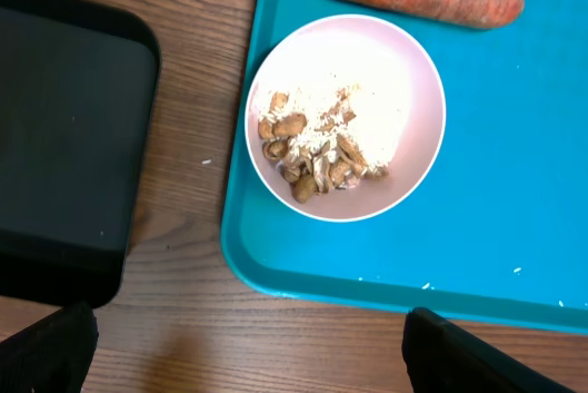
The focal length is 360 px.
Since the teal tray at pixel [492, 233] won't move, the black tray at pixel [29, 68] must go to the right in the image to meet it.
The way the teal tray at pixel [492, 233] must go, vertically in the frame, to land at the black tray at pixel [29, 68] is up.
